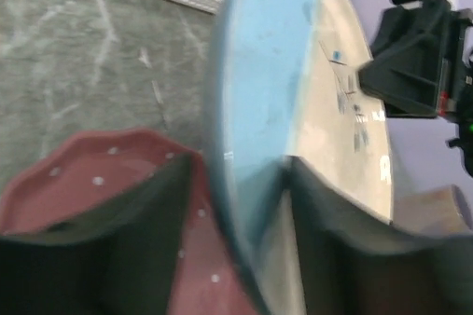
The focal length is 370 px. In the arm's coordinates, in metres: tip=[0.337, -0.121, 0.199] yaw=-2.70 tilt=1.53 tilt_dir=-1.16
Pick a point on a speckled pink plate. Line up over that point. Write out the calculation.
Speckled pink plate: at (96, 165)
Where the gripper would land: (238, 162)
Gap right in the picture ~ -0.011 m
Gap up in the picture ~ 0.049 m
Picture right, in the arm's axes = (cos(yaw), sin(yaw)) = (cos(-2.70), sin(-2.70)) = (-0.904, -0.427)
Picture up, in the arm's axes = (-sin(yaw), cos(yaw)) = (0.427, -0.904)
Move = gap right * picture right + gap up * picture up = -0.011 * (-0.904, -0.427) + 0.049 * (0.427, -0.904) = (0.031, -0.040) m
Target = tip + move = (0.337, -0.121) + (0.031, -0.040) = (0.368, -0.161) m
Length of the move = sqrt(0.031**2 + (-0.040)**2) = 0.051 m
Lined up before moving (within 0.02 m)? 0.051 >= 0.02, so no
